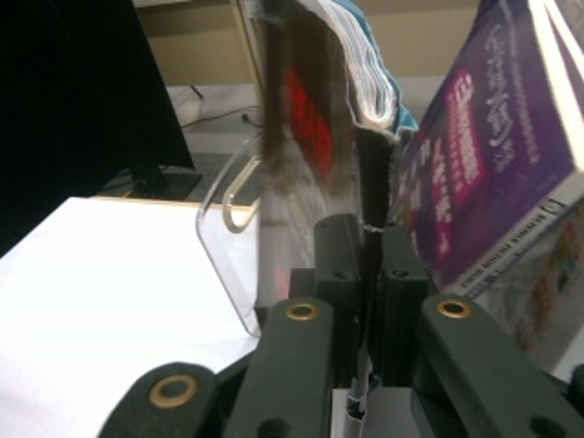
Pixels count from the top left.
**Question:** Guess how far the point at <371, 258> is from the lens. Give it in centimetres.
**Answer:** 8.6 centimetres

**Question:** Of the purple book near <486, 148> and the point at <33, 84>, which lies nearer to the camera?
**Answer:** the purple book near <486, 148>

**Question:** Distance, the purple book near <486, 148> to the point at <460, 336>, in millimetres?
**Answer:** 127 millimetres

